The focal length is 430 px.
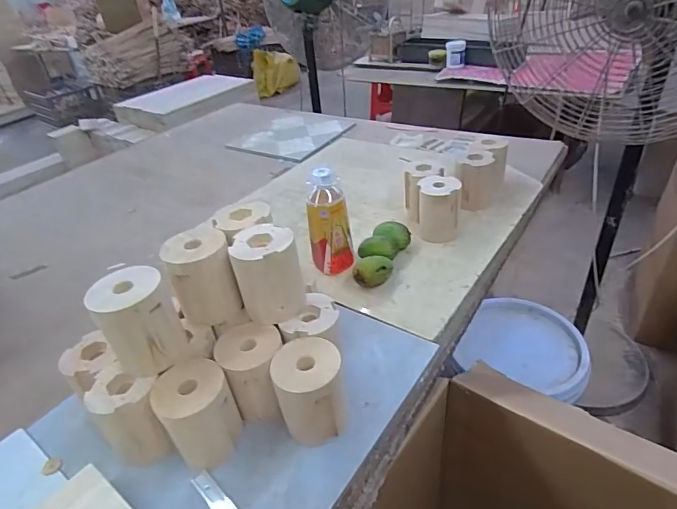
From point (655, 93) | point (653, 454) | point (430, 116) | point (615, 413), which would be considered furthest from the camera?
point (430, 116)

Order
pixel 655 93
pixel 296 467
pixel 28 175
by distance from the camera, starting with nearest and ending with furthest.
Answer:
pixel 296 467
pixel 655 93
pixel 28 175

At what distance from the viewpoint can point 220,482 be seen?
0.479m

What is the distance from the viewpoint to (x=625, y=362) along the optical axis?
4.160ft

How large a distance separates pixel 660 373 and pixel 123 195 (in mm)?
1557

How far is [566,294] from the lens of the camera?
1.575 metres

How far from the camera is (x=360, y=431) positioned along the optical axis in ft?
1.684

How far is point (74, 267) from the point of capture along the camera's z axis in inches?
34.59

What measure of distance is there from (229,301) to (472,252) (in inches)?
17.00

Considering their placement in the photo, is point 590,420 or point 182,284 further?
point 590,420

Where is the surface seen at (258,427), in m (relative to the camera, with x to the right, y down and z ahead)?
(-0.097, 0.210, 0.527)

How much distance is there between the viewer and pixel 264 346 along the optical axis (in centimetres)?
50.9

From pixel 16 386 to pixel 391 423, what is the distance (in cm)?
55.4

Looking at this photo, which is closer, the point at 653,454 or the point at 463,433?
the point at 653,454

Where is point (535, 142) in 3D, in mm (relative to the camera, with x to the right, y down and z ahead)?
(484, -274, 1065)

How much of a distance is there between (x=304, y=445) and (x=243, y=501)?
85mm

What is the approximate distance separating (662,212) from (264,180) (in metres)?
1.212

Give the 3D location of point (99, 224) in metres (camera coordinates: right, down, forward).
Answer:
(-0.541, -0.068, 0.981)

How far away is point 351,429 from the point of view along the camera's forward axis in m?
0.514

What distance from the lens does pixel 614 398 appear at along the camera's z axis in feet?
3.948

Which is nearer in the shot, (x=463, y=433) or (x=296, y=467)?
(x=296, y=467)

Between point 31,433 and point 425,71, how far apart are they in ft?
5.847

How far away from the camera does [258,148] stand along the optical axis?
124.3cm
